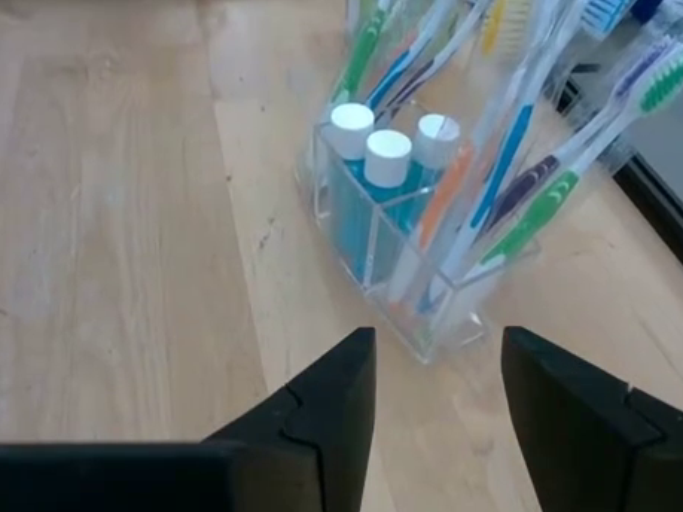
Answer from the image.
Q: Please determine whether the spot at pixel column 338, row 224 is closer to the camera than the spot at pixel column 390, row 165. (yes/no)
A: no
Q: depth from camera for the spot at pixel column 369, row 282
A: 28.7cm
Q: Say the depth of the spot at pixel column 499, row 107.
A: 20.6cm
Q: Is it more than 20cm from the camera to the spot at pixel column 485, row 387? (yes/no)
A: yes
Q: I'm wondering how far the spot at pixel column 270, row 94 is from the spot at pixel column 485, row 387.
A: 29.7cm
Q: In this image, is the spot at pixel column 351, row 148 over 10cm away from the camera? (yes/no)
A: yes
